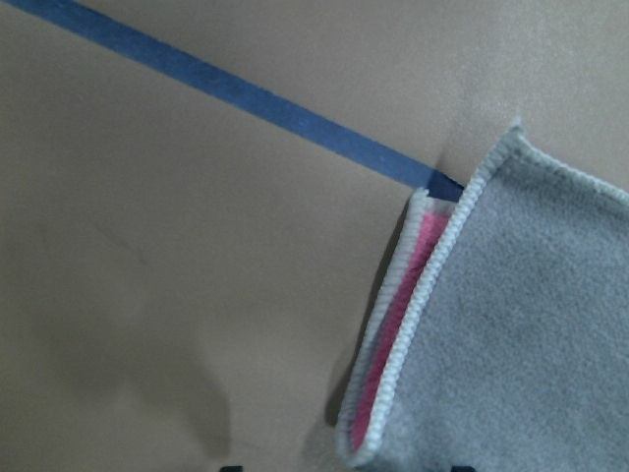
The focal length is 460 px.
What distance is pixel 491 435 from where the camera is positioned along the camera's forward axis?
0.573ft

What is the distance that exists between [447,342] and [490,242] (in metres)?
0.041

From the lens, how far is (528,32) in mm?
177

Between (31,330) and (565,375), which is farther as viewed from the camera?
(565,375)

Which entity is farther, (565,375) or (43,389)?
(565,375)

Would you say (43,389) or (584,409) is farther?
(584,409)

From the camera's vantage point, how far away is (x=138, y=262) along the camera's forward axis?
162mm

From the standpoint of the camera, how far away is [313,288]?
168mm

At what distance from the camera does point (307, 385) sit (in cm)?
16.9

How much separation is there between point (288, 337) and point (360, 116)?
86 millimetres

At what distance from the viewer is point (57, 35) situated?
6.19 inches

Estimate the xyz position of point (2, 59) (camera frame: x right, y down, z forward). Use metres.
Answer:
(-0.107, -0.061, 0.155)

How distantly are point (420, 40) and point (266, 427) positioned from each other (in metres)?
0.155

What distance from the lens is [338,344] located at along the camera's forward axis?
0.556ft

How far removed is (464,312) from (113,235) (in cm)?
13.1

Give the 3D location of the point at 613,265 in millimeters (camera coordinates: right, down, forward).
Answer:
(119, 10, 181)

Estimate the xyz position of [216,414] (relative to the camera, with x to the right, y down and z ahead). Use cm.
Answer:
(-3.6, 6.4, 16.6)

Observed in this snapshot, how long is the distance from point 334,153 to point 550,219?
8.8 centimetres

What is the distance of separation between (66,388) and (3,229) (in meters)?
0.059

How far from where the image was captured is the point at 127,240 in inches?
6.34

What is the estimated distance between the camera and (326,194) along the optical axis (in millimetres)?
169
